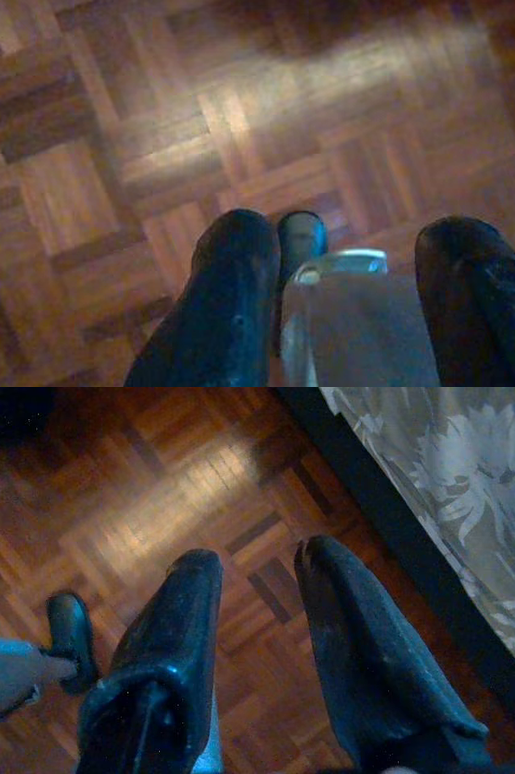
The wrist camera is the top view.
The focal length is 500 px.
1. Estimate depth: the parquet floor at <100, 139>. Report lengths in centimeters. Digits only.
65.8
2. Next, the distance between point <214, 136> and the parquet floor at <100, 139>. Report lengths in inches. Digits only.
5.7
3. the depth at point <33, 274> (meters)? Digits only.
0.665
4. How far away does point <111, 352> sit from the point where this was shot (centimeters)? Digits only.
65.8
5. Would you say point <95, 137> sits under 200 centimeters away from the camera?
Yes.
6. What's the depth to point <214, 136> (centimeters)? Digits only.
64.9
